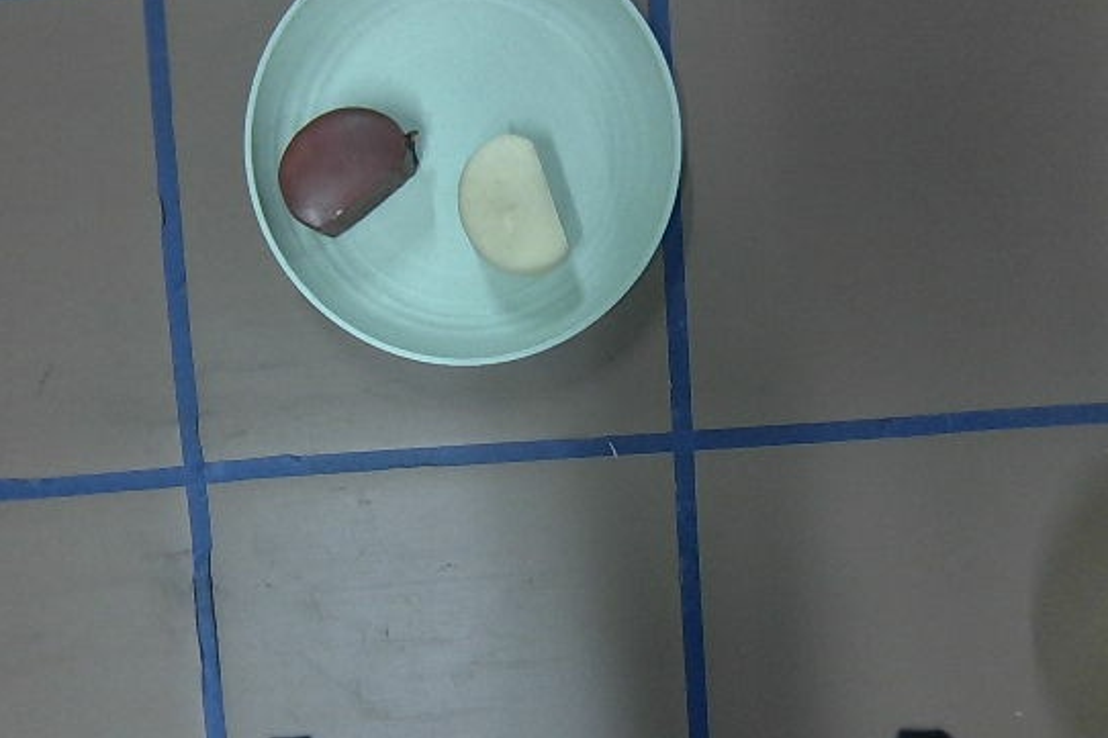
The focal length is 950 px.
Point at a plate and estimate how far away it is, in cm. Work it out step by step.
Position in the image: (475, 33)
Edge pixels: (246, 144), (679, 144)
Apparent size = 679 - 246 = 433 px
Real size: about 19.9 cm
Depth = focal length * real size / apparent size = 950 * 19.9 / 433 = 43.7 cm
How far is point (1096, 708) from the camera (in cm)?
47.1
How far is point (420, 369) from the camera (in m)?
0.465
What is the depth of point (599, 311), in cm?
43.6
